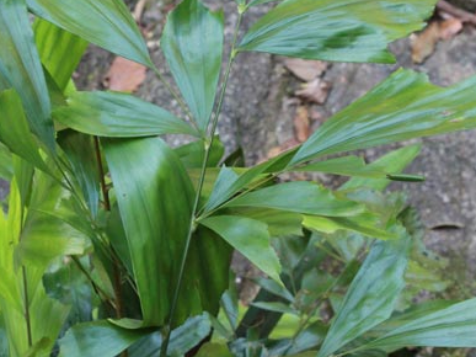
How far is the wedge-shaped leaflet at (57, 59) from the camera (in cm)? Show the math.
Opposite edges: (33, 25), (85, 52)
Actual size ~ 6.7 cm
Size in the image = sqrt((85 - 33)**2 + (52 - 25)**2) = 59 px
Focal length ~ 760 px
Depth = focal length * actual size / size in the image = 760 * 6.7 / 59 = 86.3 cm
